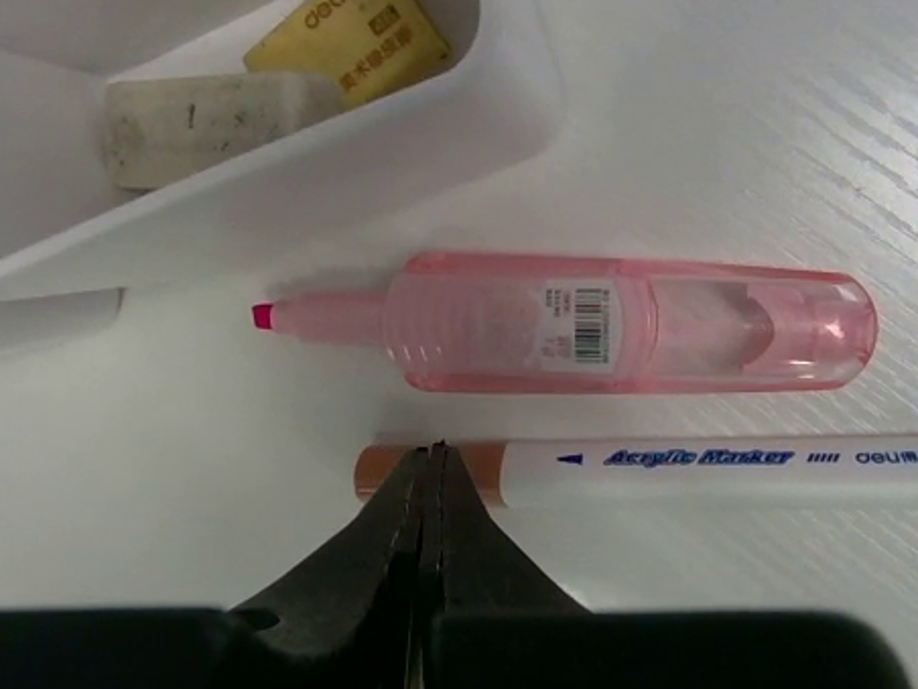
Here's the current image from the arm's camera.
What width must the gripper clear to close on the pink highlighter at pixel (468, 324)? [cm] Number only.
2.4
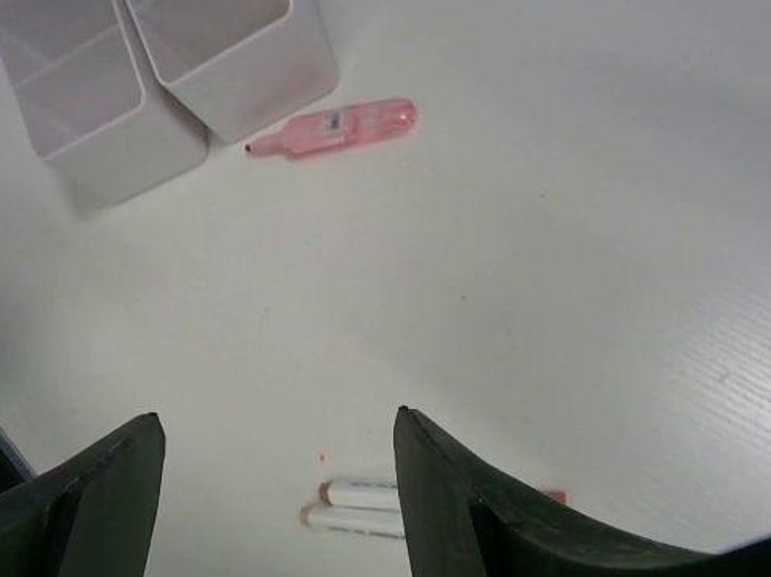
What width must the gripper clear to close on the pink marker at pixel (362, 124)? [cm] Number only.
2.5
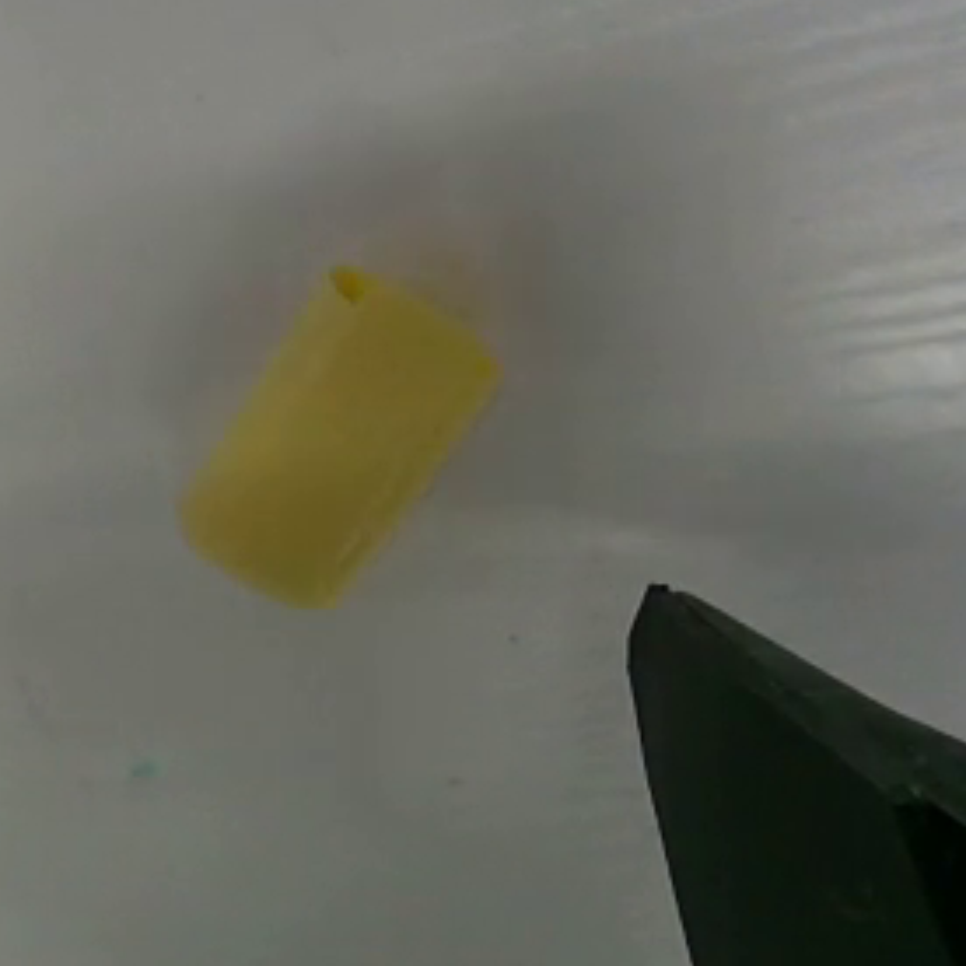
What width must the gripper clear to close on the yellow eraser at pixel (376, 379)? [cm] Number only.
2.4
